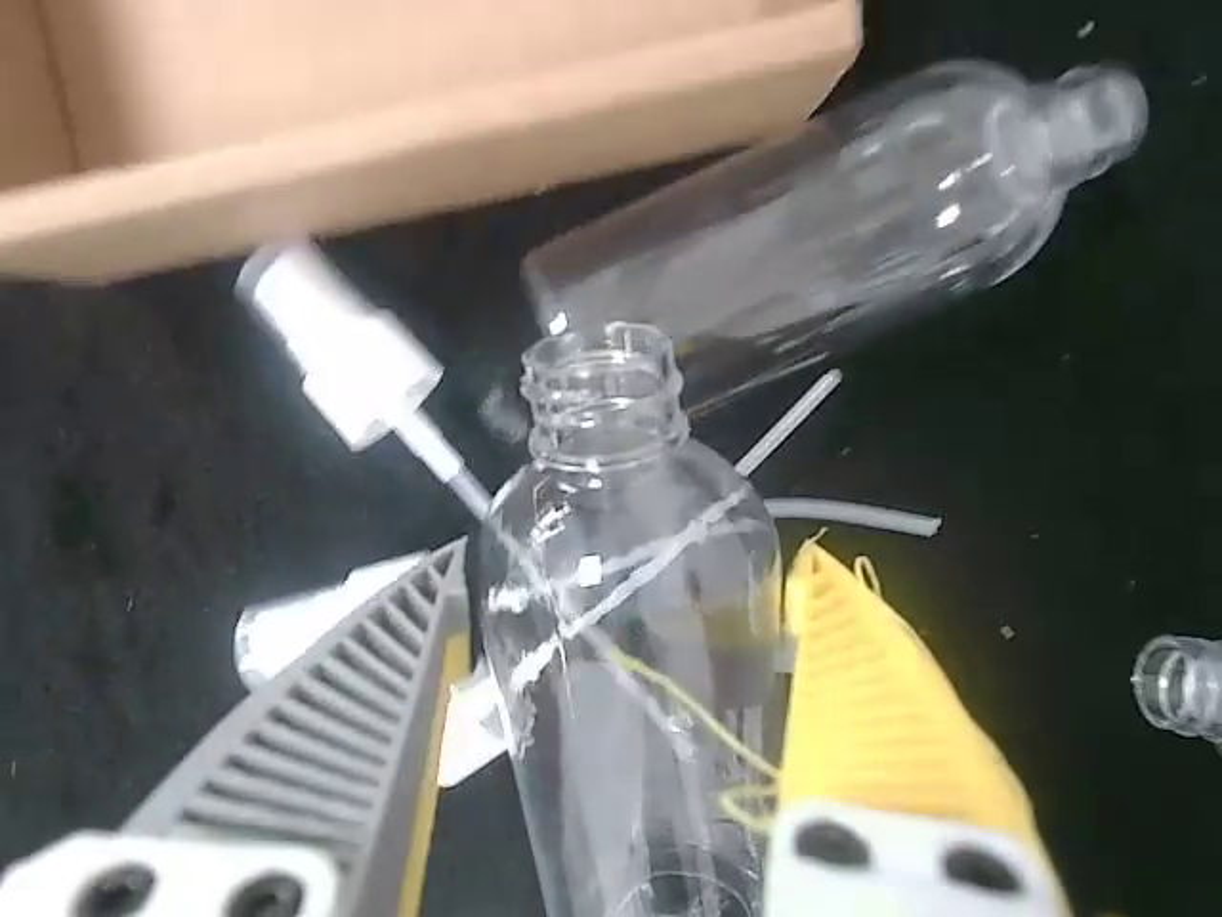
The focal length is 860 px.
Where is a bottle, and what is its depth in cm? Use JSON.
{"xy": [631, 593], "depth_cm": 11.3}
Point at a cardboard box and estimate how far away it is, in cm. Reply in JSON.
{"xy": [180, 132], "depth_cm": 24.2}
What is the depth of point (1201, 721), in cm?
20.0
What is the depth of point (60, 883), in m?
0.070
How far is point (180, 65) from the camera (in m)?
0.242
